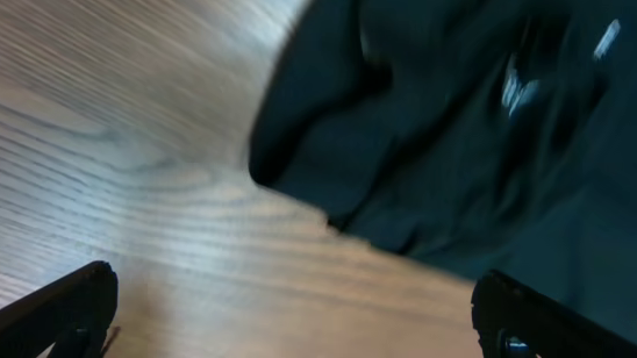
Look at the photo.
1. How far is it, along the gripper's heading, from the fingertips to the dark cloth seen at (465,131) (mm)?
155
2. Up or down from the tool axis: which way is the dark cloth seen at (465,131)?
down
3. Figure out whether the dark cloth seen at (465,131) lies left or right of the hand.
right
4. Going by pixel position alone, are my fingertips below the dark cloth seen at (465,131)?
yes
